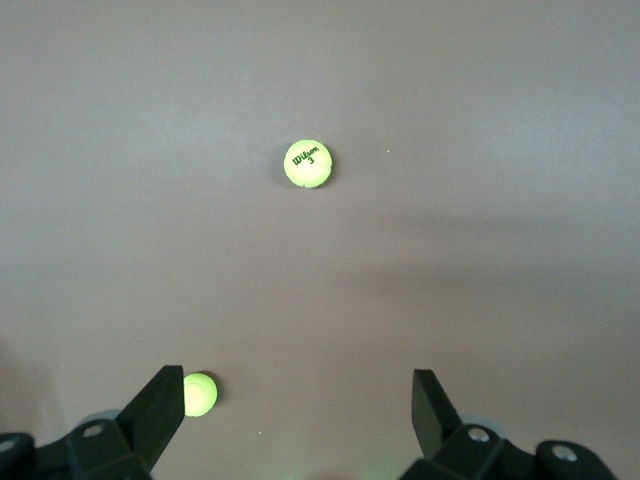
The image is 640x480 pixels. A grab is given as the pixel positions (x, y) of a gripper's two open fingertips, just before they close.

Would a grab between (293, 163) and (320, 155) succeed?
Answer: No

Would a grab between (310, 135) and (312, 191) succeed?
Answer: Yes

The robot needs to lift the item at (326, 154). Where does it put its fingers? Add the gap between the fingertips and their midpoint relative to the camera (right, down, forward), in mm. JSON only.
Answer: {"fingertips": [[299, 192], [316, 134]], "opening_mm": 87, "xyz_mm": [-22, -117, 566]}

